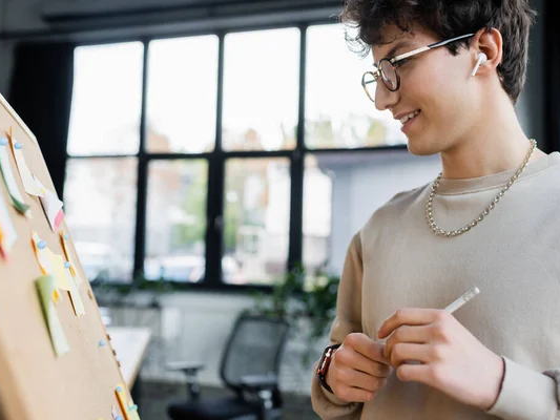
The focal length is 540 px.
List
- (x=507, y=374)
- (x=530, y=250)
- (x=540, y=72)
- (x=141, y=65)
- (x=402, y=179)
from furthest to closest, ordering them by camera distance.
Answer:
(x=141, y=65) → (x=402, y=179) → (x=540, y=72) → (x=530, y=250) → (x=507, y=374)

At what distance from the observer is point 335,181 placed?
438cm

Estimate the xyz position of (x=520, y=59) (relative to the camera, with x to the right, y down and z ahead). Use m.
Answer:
(0.41, -0.26, 0.90)

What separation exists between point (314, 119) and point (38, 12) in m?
2.87

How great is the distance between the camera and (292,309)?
13.7ft

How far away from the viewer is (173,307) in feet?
15.0

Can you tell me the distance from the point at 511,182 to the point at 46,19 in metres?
5.10

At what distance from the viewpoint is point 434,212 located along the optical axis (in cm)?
93

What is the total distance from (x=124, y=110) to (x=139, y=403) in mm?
2642

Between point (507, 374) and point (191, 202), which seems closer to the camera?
point (507, 374)

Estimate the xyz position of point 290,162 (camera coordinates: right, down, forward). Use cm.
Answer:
(9, -39, 443)

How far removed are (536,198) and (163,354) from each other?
4.14m

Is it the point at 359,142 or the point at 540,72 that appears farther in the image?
the point at 359,142

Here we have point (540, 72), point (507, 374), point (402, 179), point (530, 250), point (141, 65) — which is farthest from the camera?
point (141, 65)

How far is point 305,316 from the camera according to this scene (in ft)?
13.5

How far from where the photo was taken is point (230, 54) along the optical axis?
468 centimetres

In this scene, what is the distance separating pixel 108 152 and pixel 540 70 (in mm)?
3610

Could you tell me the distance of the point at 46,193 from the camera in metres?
0.75

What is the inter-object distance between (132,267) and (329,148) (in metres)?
2.05

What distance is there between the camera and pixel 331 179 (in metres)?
4.39

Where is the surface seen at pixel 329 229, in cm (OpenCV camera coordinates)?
(40, 16, 436)

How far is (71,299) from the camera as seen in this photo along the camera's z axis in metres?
0.73
